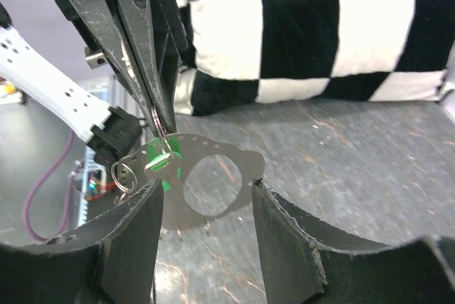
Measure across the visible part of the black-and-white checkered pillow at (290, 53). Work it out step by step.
Actual span ≈ 56.8 cm
Endpoints: (185, 53), (449, 53)
Span in pixels = 449 − 185 = 264 px
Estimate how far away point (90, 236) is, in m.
0.077
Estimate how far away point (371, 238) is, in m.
0.501
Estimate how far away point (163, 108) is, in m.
0.176
